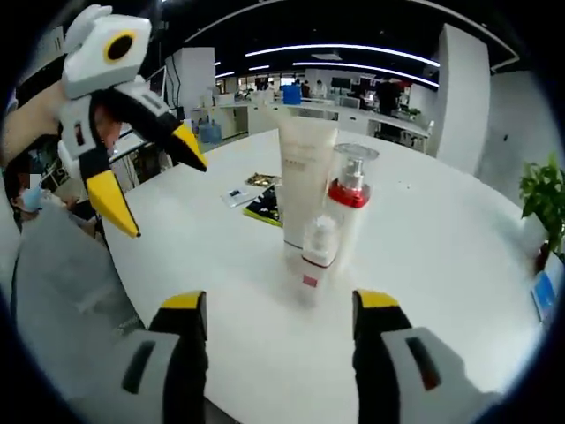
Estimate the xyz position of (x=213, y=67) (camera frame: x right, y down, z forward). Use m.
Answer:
(-1.723, -3.650, 3.438)

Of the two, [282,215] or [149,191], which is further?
[149,191]

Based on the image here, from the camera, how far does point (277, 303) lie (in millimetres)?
202

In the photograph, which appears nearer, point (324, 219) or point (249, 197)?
point (324, 219)

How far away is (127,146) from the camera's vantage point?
45.1cm

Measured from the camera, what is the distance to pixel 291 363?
0.14 metres

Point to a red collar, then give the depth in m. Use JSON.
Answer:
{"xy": [350, 201], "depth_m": 0.156}

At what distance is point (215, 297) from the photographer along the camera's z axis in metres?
0.20

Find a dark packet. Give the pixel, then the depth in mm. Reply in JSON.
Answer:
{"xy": [260, 203], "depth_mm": 366}

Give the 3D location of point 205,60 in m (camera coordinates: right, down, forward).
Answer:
(-1.882, -3.744, 3.183)

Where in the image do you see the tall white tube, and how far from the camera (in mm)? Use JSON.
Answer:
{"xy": [306, 168], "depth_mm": 173}

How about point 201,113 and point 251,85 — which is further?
point 251,85

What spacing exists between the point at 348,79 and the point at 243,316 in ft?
19.22

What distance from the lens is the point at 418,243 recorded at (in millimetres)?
266

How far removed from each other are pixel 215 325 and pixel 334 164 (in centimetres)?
21.4

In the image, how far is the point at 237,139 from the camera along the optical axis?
3.49 metres

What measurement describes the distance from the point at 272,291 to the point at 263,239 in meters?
0.09

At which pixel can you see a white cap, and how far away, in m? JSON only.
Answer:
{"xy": [318, 243], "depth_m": 0.146}

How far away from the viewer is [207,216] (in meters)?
0.34

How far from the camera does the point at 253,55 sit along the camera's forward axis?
4.11 m

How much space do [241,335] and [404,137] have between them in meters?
3.56

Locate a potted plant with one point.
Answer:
(543, 194)
